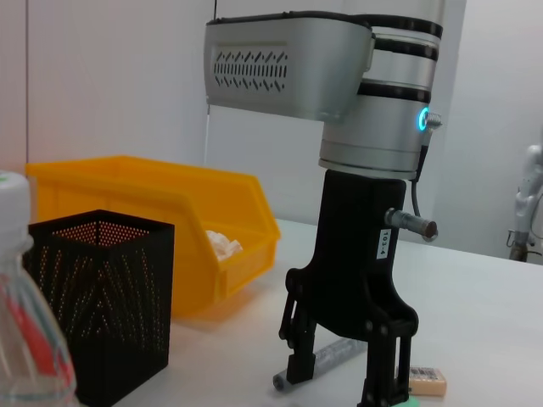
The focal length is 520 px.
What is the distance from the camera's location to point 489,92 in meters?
2.272

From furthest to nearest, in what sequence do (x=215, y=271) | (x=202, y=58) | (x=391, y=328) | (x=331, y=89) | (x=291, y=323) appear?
(x=202, y=58) → (x=215, y=271) → (x=291, y=323) → (x=391, y=328) → (x=331, y=89)

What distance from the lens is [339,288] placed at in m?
0.298

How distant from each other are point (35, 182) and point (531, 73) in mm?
2209

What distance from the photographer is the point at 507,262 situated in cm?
75.3

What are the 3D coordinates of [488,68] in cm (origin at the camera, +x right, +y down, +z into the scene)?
(96.5, -59.8, 226.2)

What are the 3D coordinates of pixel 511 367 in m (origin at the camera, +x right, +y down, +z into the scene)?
(0.208, 0.137, 0.441)

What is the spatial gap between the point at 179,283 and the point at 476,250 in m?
2.212

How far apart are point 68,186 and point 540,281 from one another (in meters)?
0.587

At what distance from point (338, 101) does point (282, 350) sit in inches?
9.95

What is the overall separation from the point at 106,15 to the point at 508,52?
205.6 cm

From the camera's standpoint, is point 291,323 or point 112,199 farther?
point 112,199

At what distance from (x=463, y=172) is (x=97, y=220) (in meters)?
2.212

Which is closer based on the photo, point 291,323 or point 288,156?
point 291,323

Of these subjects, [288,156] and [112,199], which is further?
[288,156]

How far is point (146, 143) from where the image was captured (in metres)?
0.765

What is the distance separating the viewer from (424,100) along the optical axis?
0.873 ft

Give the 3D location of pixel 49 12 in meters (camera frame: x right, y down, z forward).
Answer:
(-0.232, -0.209, 0.562)

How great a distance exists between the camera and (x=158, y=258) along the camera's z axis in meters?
0.357

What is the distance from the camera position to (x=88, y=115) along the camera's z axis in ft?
2.112

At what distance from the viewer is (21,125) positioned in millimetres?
552

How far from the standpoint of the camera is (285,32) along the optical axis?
0.245 meters

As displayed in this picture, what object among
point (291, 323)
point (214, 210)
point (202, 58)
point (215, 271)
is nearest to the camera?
point (291, 323)
